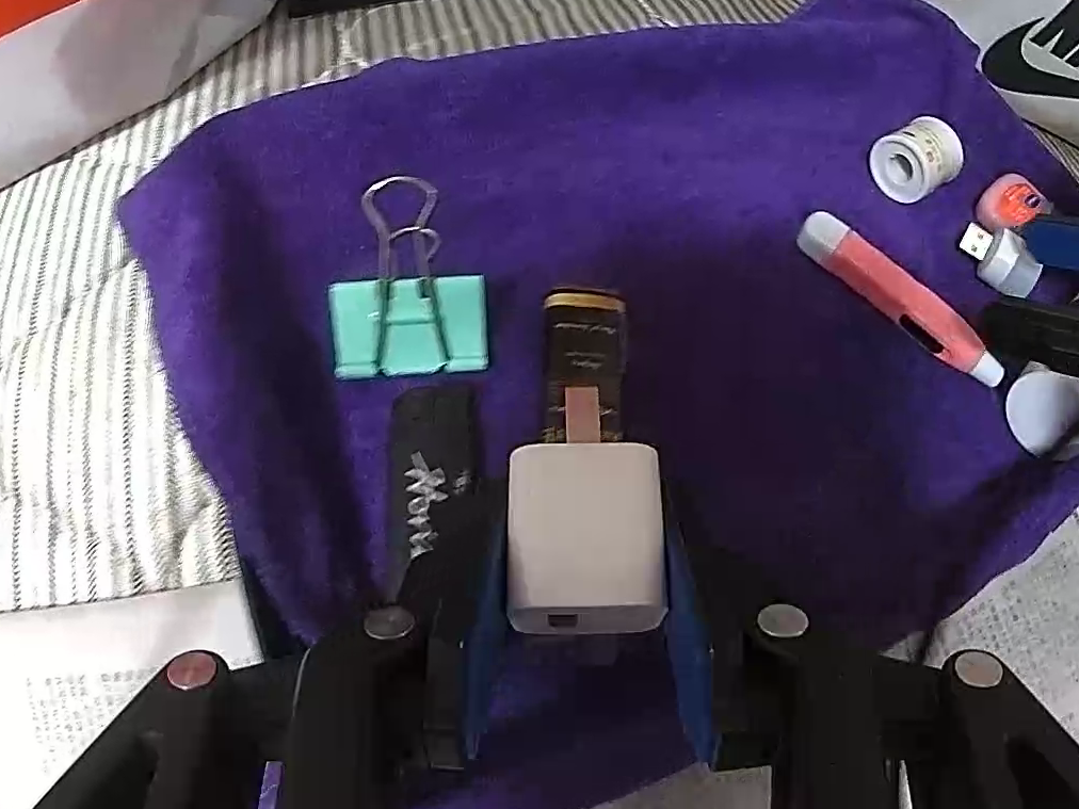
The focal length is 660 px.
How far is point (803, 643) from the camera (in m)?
0.07
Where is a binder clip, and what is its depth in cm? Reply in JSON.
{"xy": [422, 324], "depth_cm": 17.4}
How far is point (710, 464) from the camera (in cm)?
17.6
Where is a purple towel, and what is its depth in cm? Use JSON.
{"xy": [654, 165], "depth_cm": 23.4}
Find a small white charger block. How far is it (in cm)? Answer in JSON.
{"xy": [582, 502], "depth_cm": 10.4}
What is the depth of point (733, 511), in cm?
17.0
